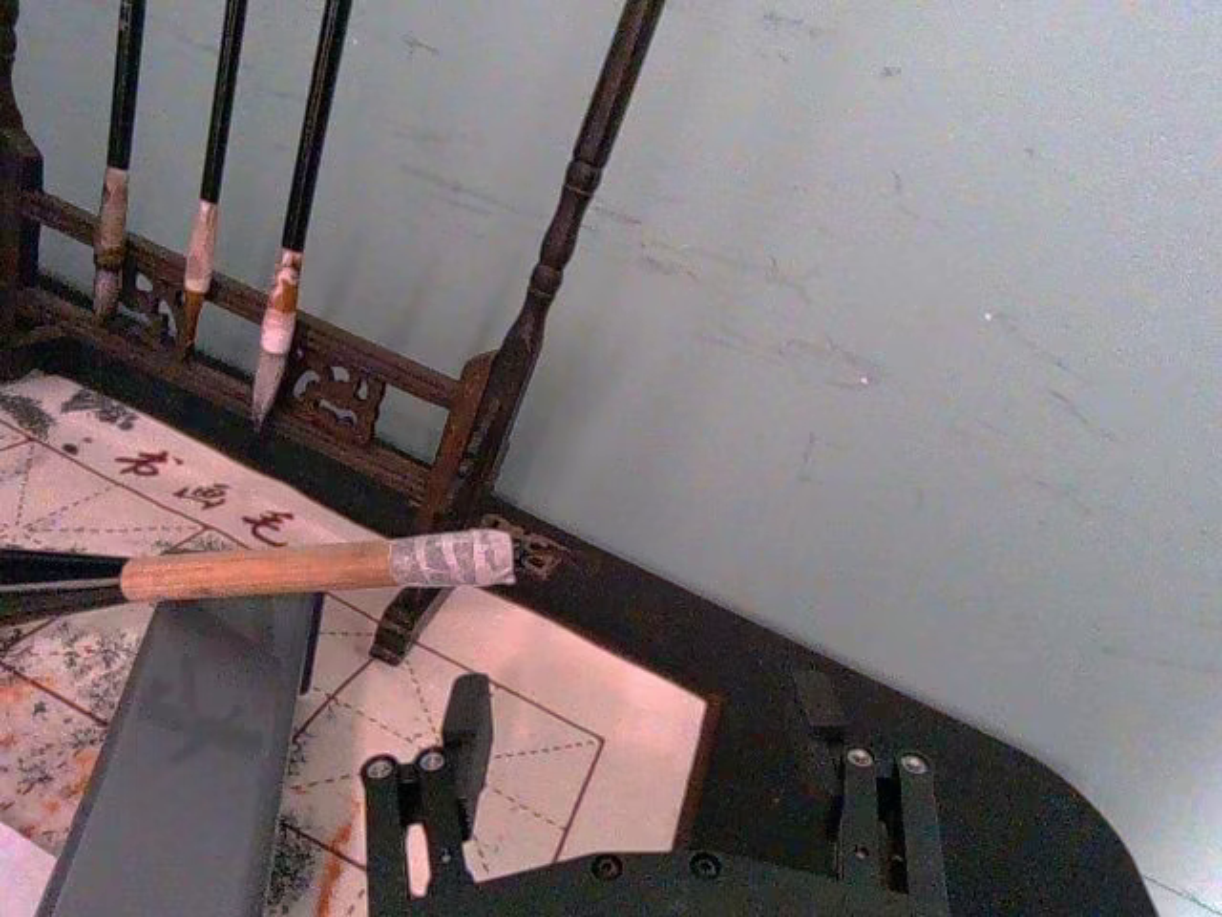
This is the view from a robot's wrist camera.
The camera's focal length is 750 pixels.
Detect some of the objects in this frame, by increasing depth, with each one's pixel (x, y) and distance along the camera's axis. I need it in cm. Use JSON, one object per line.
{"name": "gray box", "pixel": [176, 814], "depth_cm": 17.1}
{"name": "black calligraphy brush", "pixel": [33, 585], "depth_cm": 20.6}
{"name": "black calligraphy brush", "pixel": [199, 260], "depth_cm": 30.8}
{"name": "black calligraphy brush", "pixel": [277, 329], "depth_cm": 30.9}
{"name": "calligraphy practice mat", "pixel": [592, 749], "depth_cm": 31.1}
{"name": "black calligraphy brush", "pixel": [109, 237], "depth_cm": 31.2}
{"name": "wooden brush stand", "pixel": [335, 384], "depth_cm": 32.9}

